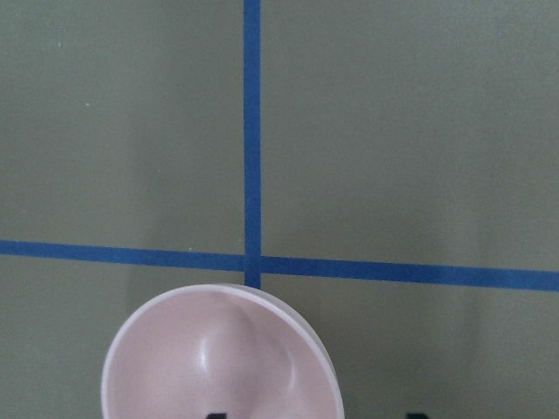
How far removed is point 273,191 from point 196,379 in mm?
130

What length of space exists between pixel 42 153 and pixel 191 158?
0.383 ft

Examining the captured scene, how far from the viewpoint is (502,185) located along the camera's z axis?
0.225 meters

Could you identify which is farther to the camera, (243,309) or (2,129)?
(2,129)

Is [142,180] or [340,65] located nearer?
[340,65]

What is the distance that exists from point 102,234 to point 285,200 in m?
0.138

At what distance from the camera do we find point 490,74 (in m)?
0.221

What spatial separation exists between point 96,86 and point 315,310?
0.215m

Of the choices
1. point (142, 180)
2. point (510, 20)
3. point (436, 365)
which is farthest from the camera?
point (142, 180)

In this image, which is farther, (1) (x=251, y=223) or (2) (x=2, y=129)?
(2) (x=2, y=129)

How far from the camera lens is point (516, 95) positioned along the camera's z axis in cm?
21.9

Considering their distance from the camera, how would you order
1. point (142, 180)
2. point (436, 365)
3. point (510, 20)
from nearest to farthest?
point (510, 20)
point (436, 365)
point (142, 180)

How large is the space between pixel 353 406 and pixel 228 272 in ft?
0.388

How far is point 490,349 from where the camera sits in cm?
23.4

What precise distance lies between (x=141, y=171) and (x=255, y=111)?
3.60 inches

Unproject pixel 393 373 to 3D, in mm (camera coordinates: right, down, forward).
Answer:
(70, 101, 249)

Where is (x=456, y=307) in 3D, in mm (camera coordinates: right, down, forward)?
(103, 57, 236)

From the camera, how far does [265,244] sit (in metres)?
0.264

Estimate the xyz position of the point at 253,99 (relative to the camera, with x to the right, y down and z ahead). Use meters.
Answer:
(-0.016, -0.070, 0.257)

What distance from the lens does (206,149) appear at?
26.8 cm

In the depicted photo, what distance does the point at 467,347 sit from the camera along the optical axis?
237 millimetres

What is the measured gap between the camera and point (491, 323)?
0.232 meters

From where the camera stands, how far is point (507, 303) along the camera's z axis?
0.229m
